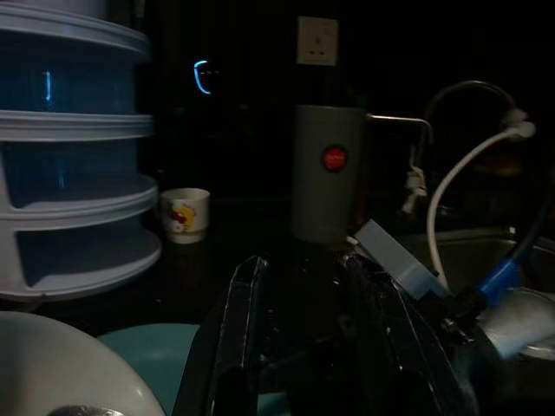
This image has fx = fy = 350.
1. To get the white bowl located at <33, 377> centred in the shot as soon as possible, should the camera turn left or right?
Left
2. If this photo were printed on thin paper and viewed from the printed side, on which side would the white bowl located at <33, 377> be: right or left?
Left
